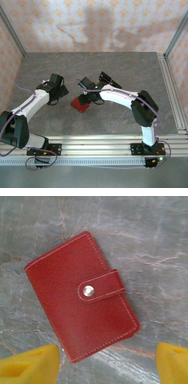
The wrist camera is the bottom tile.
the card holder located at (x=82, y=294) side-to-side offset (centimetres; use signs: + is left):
+2
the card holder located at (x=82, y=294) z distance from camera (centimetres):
15
